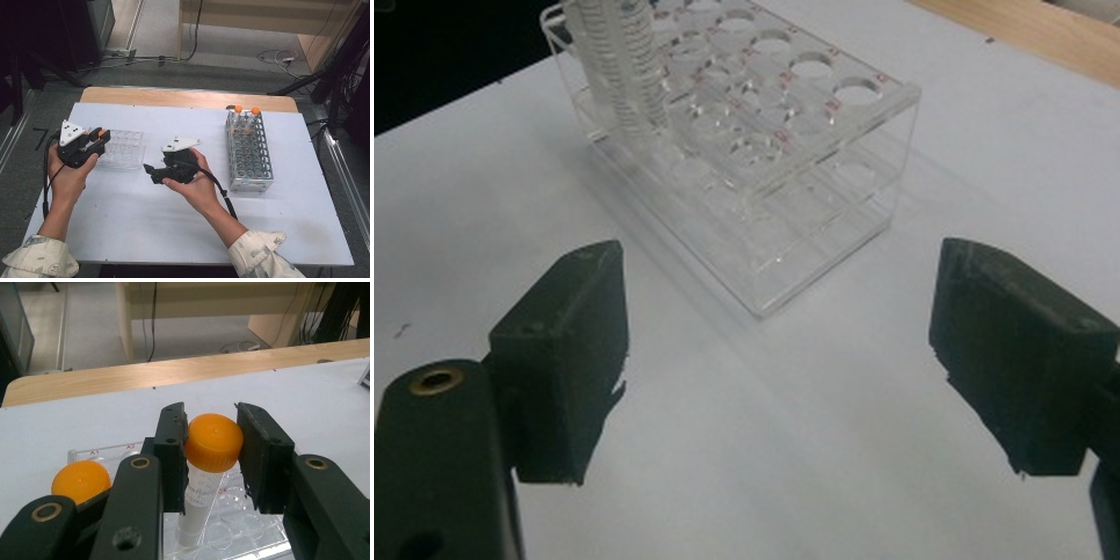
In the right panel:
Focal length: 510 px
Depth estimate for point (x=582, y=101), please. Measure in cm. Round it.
About 25 cm from the camera.
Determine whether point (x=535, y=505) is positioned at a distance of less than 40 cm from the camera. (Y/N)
Y.
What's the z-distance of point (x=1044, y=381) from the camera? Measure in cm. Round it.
Maybe 7 cm.
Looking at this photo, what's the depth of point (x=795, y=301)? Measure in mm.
I'd say 217 mm.
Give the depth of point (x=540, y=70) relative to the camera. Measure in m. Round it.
Depth: 0.33 m.
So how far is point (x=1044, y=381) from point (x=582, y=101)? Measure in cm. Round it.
Somewhere around 24 cm.
